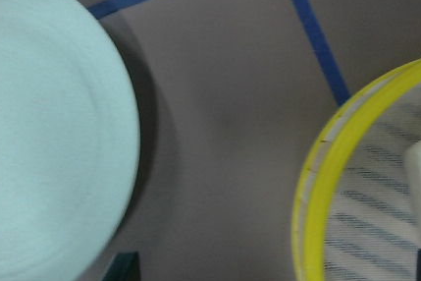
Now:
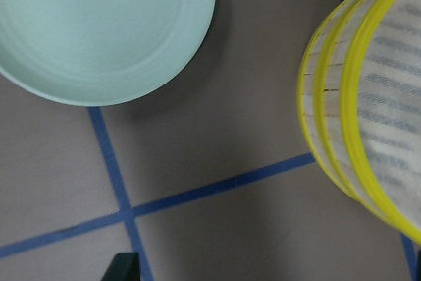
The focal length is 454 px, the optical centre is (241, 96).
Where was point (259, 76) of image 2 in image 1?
[229, 229]
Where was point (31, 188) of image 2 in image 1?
out of view
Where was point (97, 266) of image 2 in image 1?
out of view
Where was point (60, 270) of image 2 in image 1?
out of view
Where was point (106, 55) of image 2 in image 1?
[2, 229]
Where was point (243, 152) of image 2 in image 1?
out of view
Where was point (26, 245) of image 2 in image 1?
out of view
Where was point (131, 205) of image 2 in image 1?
out of view
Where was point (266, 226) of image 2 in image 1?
out of view
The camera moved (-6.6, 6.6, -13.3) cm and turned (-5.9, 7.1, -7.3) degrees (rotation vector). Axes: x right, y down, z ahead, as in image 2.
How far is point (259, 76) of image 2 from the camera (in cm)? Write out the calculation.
Same point in image 1: (229, 229)
Lens distortion: small
Without the rotation = (229, 229) rotated by (5.9, -7.1, 7.3) degrees = (160, 175)
Parallax in x = 160 − 259 = -99 px
Pixels from centre = 160 − 241 = -81 px
Depth = (focal length × move right − pixels from centre × move ahead) ÷ parallax = (454 × (-6.6) − (-81) × (-13.3)) ÷ (-99) = (-2996.4 − 1077.3) ÷ (-99) = -4073.7 ÷ (-99) = 41.1 cm
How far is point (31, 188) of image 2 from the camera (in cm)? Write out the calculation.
Same point in image 1: out of view, so can't triangulate
Depth ≈ 38.7 cm
